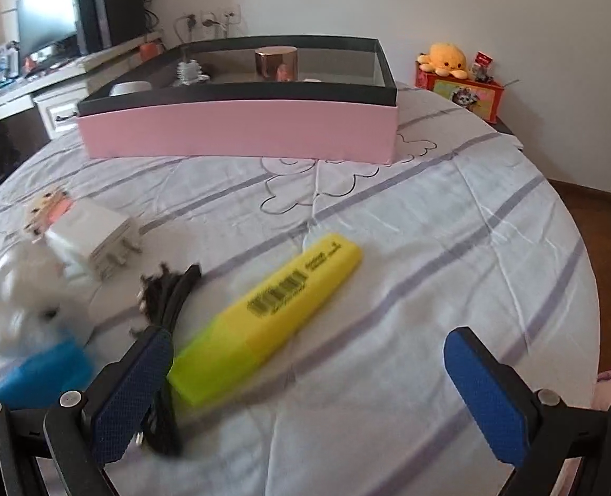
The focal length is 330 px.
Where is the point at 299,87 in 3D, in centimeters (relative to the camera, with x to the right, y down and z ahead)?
(-0.4, -10.9, 20.1)

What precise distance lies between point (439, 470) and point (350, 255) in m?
0.10

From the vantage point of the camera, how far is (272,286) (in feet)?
0.45

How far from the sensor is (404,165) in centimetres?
22.5

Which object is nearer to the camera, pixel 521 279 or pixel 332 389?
pixel 332 389

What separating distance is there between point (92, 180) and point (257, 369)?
0.718 feet

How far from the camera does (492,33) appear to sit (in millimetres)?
970

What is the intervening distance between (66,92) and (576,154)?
233.7 centimetres

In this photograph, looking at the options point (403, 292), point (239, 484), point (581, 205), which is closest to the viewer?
point (239, 484)

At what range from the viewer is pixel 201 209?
195mm

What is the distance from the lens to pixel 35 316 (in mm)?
93

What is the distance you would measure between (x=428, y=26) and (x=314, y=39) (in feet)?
3.33

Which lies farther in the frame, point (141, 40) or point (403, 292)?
point (141, 40)

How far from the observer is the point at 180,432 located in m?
0.10

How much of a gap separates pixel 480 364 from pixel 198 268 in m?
0.13

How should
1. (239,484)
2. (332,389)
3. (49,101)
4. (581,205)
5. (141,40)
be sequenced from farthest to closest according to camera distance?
(581,205) → (141,40) → (49,101) → (332,389) → (239,484)

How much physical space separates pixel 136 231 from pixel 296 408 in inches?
5.25

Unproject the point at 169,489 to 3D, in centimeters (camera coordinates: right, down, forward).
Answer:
(-4.8, 8.6, 8.4)

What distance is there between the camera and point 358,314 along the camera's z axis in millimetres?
139

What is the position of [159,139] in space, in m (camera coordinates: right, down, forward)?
(-0.122, -0.089, 0.241)

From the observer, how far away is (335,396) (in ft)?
0.37

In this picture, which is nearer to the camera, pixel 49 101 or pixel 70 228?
pixel 70 228

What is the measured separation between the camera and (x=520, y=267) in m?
0.15
